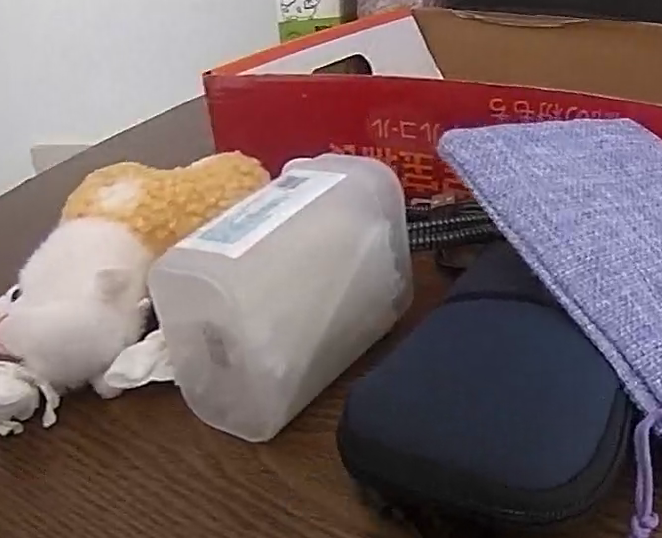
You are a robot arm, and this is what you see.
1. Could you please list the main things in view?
Plush toy, translucent plastic container, dark case, purple fabric pouch, red cardboard box
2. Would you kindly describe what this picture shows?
A white and yellow plush toy, a translucent plastic container, a dark zip-style case and a purple fabric pouch sit on a brown wooden surface in front of a red cardboard box.
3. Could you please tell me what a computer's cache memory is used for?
Cache memory keeps frequently used data close to the processor so it can be accessed quickly.
4. How long would a straight line from the dark blue case located at x=494, y=405 to the spot at x=275, y=163 be, in centimetres? No need to be exact. Leave out the unit.
26
5. What's the depth to the dark blue case located at x=494, y=405, in centimetres? No need to be exact. Leave out the unit.
18
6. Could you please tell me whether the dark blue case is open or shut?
The dark blue case is shut.
